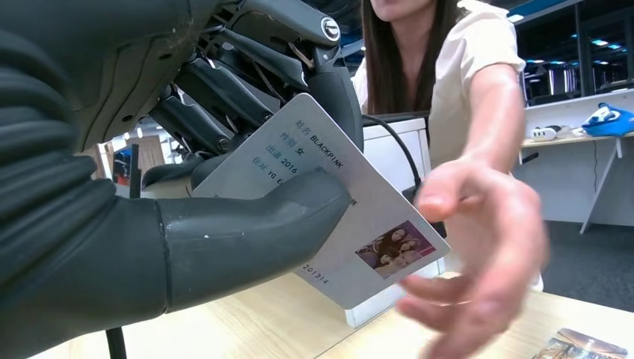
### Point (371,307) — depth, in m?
0.444 m

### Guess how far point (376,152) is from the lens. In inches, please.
17.0 in

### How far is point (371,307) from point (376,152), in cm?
21.3 cm

